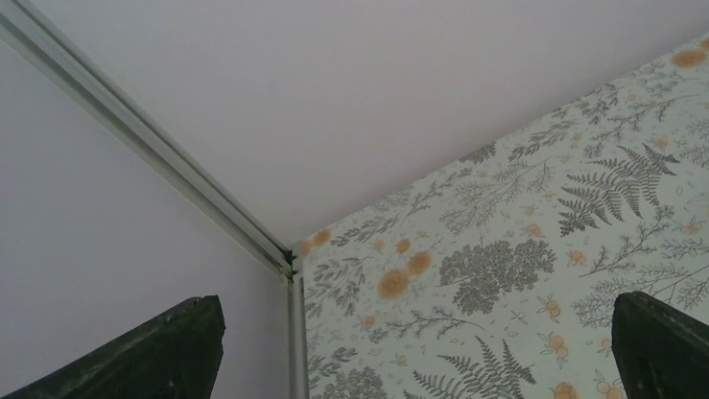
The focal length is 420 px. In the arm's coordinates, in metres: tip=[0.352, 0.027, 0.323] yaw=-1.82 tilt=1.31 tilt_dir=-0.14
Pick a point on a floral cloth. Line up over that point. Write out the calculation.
Floral cloth: pixel (641, 193)
Going straight down, the gripper lands: below the picture
Error right in the picture: about 0.135 m
Error up in the picture: about 0.273 m
Picture right, in the arm's axes = (cos(yaw), sin(yaw)) = (cos(-1.82), sin(-1.82)) = (-0.247, -0.969)
Picture up, in the arm's axes = (-sin(yaw), cos(yaw)) = (0.969, -0.247)
Move = error right * picture right + error up * picture up = 0.135 * (-0.247, -0.969) + 0.273 * (0.969, -0.247) = (0.231, -0.198) m
Target = tip + move = (0.352, 0.027) + (0.231, -0.198) = (0.583, -0.171) m
Distance to move = sqrt(0.231^2 + (-0.198)^2) = 0.304 m
Lined up before the move (within 0.02 m)? 0.304 >= 0.02, so no
